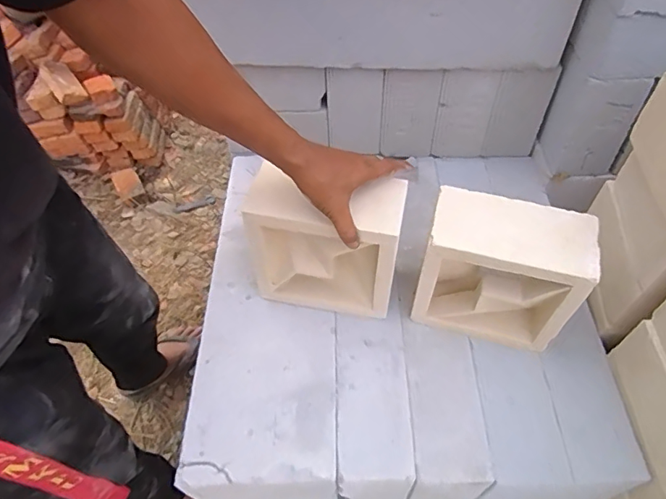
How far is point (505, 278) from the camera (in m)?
0.606
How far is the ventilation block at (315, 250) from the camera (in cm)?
66.8
